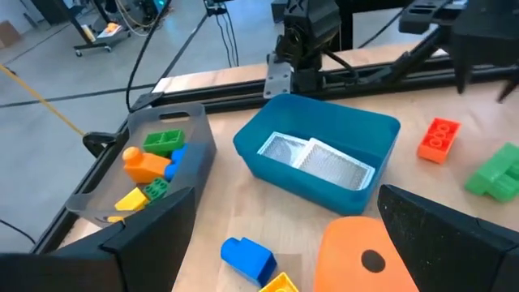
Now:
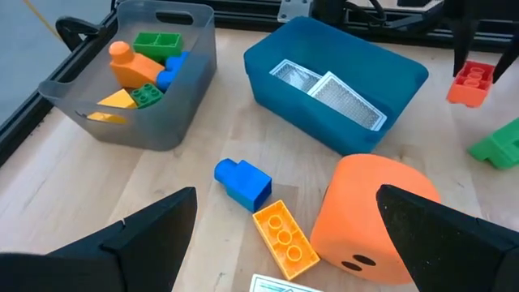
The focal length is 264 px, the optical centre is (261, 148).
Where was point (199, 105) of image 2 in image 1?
[204, 188]
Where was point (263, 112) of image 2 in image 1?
[261, 184]
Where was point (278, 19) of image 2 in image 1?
[264, 96]
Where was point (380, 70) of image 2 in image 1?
[359, 126]
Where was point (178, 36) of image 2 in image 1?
[179, 131]
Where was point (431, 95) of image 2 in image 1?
[417, 137]
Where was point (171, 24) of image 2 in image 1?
[173, 122]
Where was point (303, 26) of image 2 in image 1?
[284, 102]
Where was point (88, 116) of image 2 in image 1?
[107, 220]
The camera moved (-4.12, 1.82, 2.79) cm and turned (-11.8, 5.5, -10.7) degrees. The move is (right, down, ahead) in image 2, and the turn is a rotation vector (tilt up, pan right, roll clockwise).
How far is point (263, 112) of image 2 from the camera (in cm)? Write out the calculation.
Match in image 1: (261, 184)
Lens distortion: small
Corrected for the turn = (261, 184) rotated by (11.8, -5.5, 10.7) degrees = (234, 127)
Parallax in x = 234 - 263 = -29 px
Pixels from centre = 234 - 261 = -27 px
Depth = (focal length * move right - pixels from centre * move ahead) / parallax = (264 * (-4.12) - (-27) * 2.79) / (-29) = (-1087.68 - (-75.33)) / (-29) = -1012.35 / (-29) = 34.9 cm
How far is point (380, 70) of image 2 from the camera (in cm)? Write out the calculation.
Match in image 1: (359, 126)
Lens distortion: small
Corrected for the turn = (359, 126) rotated by (11.8, -5.5, 10.7) degrees = (341, 88)
Parallax in x = 341 - 380 = -39 px
Pixels from centre = 341 - 261 = 80 px
Depth = (focal length * move right - pixels from centre * move ahead) / parallax = (264 * (-4.12) - 80 * 2.79) / (-39) = (-1087.68 - 223.2) / (-39) = -1310.88 / (-39) = 33.6 cm
